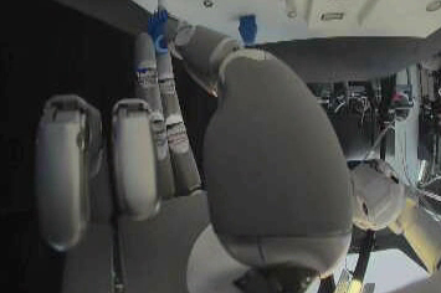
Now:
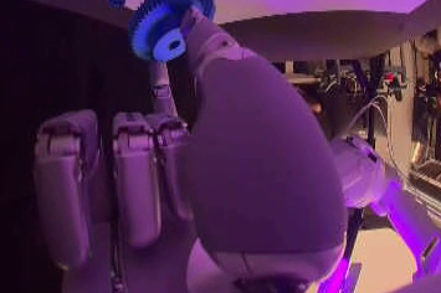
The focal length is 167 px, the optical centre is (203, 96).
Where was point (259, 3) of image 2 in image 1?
[301, 26]
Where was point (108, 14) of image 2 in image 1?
[138, 26]
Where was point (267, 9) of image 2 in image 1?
[303, 33]
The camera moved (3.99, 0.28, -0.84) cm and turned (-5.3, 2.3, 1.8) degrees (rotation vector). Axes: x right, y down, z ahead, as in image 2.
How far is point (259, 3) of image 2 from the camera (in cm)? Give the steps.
Same point in image 1: (301, 26)
Lens distortion: too large to triangulate
Depth by eye ≈ 19.0 cm
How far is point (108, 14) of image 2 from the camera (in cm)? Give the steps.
Same point in image 1: (138, 26)
Lens distortion: too large to triangulate
Depth by eye ≈ 22.3 cm
